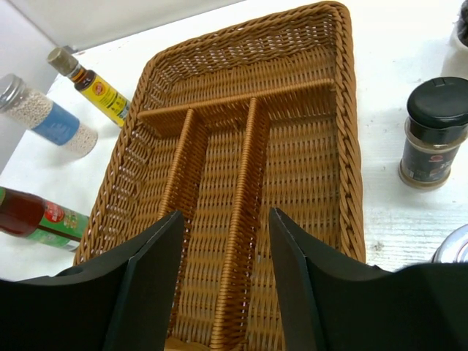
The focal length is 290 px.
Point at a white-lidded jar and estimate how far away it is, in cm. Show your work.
Position in the image: (23, 104)
Edge pixels: (35, 132), (53, 102)
Apparent span = √((53 - 35)² + (132 - 102)²) = 35 px
Actual span ≈ 5.4 cm
Depth = focal length · actual span / apparent span = 290 · 5.4 / 35 = 44.7 cm
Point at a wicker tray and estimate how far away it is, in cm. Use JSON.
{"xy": [278, 67], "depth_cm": 39.4}
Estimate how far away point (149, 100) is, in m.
0.421
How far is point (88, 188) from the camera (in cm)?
46.3
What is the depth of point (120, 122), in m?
0.462
